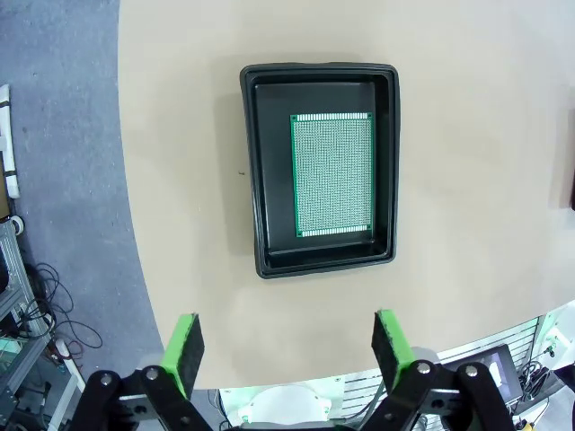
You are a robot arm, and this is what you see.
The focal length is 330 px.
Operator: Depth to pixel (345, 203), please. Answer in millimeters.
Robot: 317 mm
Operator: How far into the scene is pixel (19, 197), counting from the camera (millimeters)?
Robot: 1030 mm
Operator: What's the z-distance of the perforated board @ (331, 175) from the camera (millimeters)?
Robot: 306 mm
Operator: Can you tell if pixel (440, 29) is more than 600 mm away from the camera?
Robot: no
